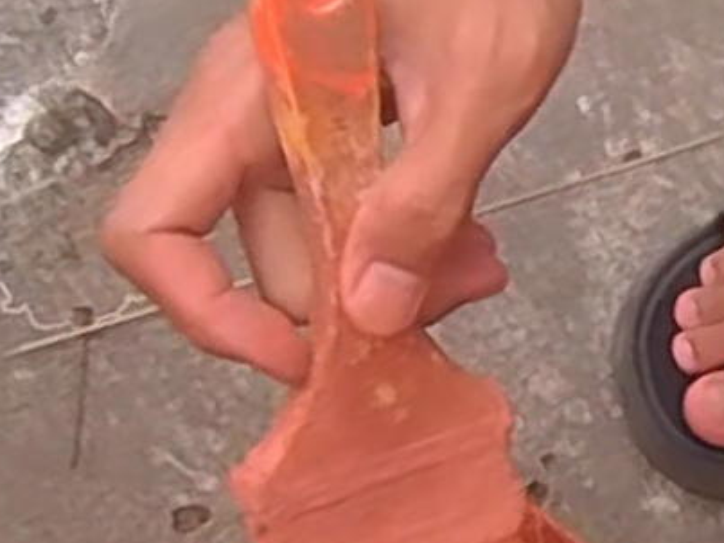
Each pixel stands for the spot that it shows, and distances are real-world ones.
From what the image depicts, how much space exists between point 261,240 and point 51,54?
0.356 meters

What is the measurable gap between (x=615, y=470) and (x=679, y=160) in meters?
0.141

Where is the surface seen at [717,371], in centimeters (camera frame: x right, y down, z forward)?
(13.6, 3.8, 51.2)

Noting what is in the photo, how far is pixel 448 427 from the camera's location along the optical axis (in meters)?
0.304

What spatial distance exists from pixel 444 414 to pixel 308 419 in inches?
1.26

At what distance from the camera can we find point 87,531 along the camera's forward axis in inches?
21.35

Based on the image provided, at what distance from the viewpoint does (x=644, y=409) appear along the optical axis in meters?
0.519

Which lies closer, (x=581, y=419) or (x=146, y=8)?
(x=581, y=419)

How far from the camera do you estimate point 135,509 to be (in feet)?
1.787

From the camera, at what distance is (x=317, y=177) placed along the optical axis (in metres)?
0.274

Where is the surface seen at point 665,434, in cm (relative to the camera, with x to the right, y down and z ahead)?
(11.7, 6.2, 51.5)

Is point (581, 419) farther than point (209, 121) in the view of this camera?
Yes

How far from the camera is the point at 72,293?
58.5 centimetres

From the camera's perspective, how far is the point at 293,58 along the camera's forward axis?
0.862 feet

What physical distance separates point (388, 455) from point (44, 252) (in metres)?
0.323

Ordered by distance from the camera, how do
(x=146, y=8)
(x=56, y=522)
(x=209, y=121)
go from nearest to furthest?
1. (x=209, y=121)
2. (x=56, y=522)
3. (x=146, y=8)

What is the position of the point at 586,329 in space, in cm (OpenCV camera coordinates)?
(9.3, 2.4, 56.1)

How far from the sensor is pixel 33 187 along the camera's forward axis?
0.593m

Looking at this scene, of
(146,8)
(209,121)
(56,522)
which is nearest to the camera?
(209,121)

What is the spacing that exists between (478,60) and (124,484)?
1.072ft

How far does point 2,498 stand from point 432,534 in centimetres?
28.8

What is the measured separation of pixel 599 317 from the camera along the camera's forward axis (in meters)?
0.562
